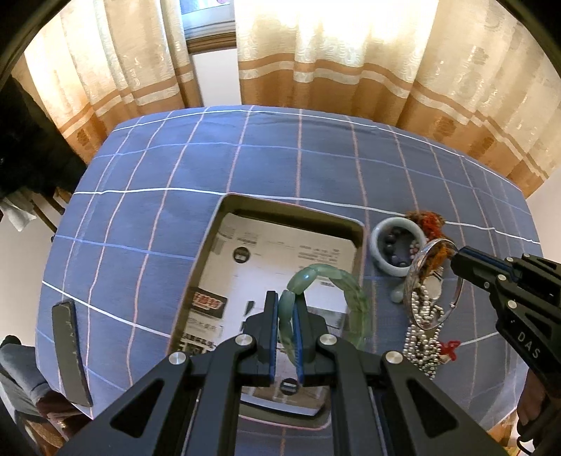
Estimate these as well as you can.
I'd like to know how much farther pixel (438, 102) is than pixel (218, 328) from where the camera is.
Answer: 280 mm.
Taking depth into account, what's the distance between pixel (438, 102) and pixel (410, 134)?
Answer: 412 mm.
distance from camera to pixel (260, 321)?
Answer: 93 mm.
